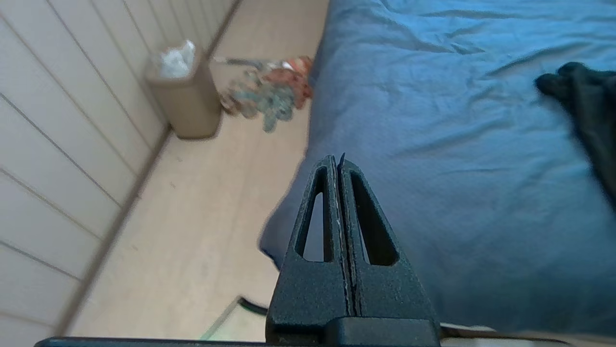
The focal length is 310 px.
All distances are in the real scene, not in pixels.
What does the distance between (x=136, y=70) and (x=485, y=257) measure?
112.9 cm

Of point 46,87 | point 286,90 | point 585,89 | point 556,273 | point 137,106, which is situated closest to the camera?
point 556,273

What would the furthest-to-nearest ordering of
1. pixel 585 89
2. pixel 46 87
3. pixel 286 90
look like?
1. pixel 286 90
2. pixel 46 87
3. pixel 585 89

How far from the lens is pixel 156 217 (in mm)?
1043

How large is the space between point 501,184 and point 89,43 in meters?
1.04

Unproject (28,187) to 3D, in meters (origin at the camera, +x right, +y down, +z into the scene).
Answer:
(-0.668, 0.023, 0.736)

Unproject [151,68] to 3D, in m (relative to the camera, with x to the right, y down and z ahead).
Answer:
(-0.537, -0.369, 1.053)

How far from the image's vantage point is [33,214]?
755 millimetres

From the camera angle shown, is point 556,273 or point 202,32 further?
point 202,32

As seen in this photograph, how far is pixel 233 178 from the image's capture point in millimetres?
1130

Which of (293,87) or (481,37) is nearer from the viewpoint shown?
(481,37)

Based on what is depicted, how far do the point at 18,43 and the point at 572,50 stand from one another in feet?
3.71

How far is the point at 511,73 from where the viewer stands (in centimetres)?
54.9

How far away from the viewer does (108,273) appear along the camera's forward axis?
3.139ft

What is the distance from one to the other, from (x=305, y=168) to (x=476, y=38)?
43.5 cm

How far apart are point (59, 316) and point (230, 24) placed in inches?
58.35

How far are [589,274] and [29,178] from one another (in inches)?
42.14

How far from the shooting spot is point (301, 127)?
1245 millimetres

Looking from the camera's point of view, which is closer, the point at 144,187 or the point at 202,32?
the point at 144,187

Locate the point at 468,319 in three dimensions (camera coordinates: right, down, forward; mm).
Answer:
(229, 205, 456)

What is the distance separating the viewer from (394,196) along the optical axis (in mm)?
422

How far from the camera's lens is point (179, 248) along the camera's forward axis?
0.98 metres

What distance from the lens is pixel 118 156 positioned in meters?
1.00
